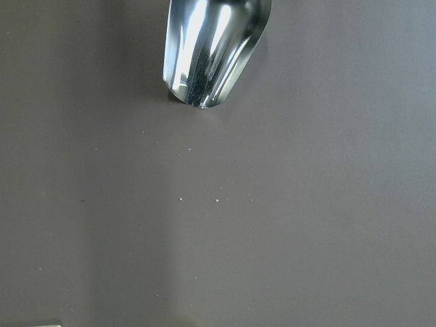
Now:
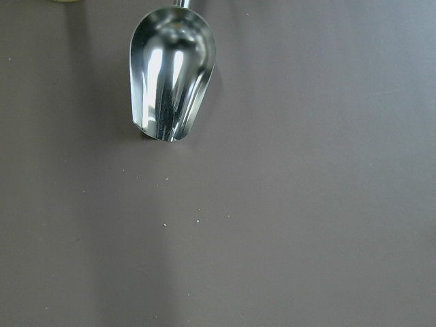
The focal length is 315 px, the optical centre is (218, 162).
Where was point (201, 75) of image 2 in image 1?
[248, 38]
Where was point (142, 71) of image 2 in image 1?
[181, 23]
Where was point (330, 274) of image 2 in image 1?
[350, 279]
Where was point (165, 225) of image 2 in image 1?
[180, 199]
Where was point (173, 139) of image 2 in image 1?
[204, 106]
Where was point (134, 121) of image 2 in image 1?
[164, 78]
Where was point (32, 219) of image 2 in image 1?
[35, 169]
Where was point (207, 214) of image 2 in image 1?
[228, 194]
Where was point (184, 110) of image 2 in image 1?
[222, 75]
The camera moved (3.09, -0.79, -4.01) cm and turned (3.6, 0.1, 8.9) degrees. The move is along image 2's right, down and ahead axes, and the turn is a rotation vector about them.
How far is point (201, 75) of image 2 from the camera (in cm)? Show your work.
In image 1: (248, 38)
Lens distortion: small
Corrected for the turn = (248, 38) rotated by (-3.6, -0.1, -8.9) degrees = (229, 57)
Disparity in x = 229 − 201 = 28 px
Pixels from centre = 229 − 218 = 11 px
Depth = (focal length × move right − pixels from centre × move ahead) ÷ disparity = (315 × 3.09 − 11 × (-4.01)) ÷ 28 = (973.35 − (-44.11)) ÷ 28 = 1017.46 ÷ 28 = 36.3 cm
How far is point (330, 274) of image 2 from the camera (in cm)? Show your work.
In image 1: (350, 279)
Lens distortion: small
Corrected for the turn = (350, 279) rotated by (-3.6, -0.1, -8.9) degrees = (371, 279)
Disparity in x = 371 − 330 = 41 px
Pixels from centre = 371 − 218 = 153 px
Depth = (focal length × move right − pixels from centre × move ahead) ÷ disparity = (315 × 3.09 − 153 × (-4.01)) ÷ 41 = (973.35 − (-613.53)) ÷ 41 = 1586.88 ÷ 41 = 38.7 cm
